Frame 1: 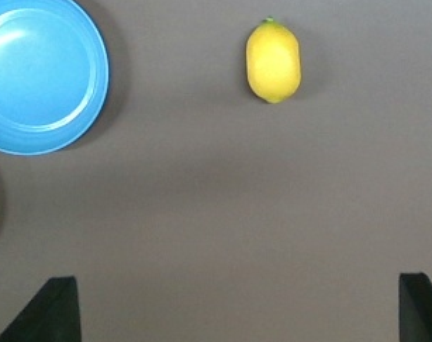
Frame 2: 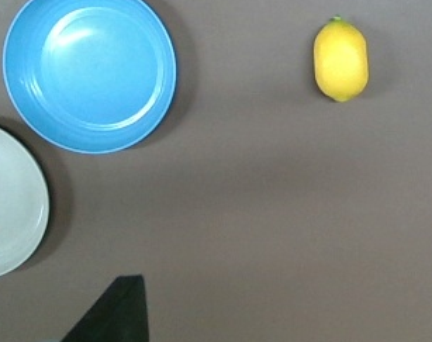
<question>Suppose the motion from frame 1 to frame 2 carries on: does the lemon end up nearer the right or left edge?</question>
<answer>right</answer>
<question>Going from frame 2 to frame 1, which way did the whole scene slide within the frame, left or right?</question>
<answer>left</answer>
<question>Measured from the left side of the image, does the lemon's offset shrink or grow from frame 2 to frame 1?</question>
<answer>shrink</answer>
